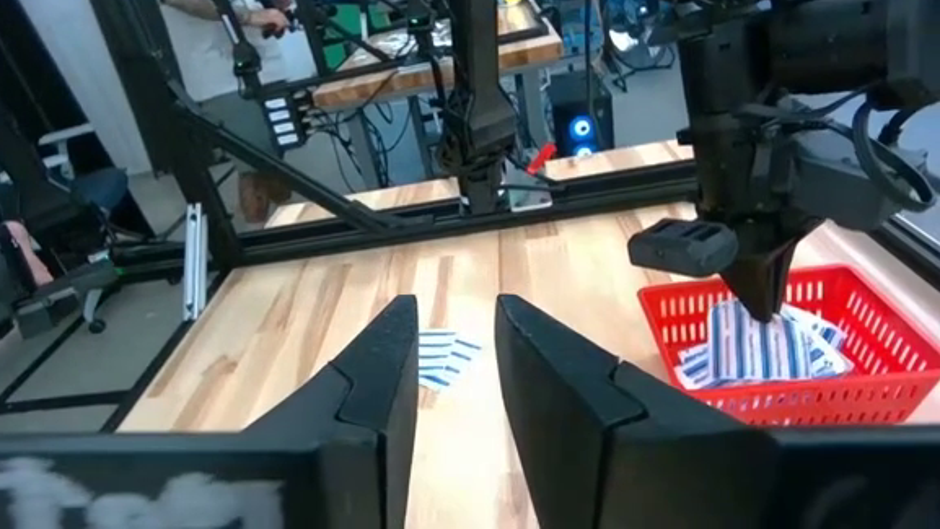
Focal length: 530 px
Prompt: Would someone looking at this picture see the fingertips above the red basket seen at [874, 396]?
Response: Yes.

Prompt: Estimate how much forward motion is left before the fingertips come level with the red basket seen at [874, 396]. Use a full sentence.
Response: Along where the gripper points, the separation between its tips and the red basket seen at [874, 396] is 16.6 cm.

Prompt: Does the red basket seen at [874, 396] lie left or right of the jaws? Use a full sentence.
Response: To line up with the red basket seen at [874, 396], the gripper must shift right.

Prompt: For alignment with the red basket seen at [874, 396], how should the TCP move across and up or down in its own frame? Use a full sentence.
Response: In the gripper frame, pointing the fingers straight at the red basket seen at [874, 396] calls for a shift of 26.5 cm to the right and 14.8 cm down.

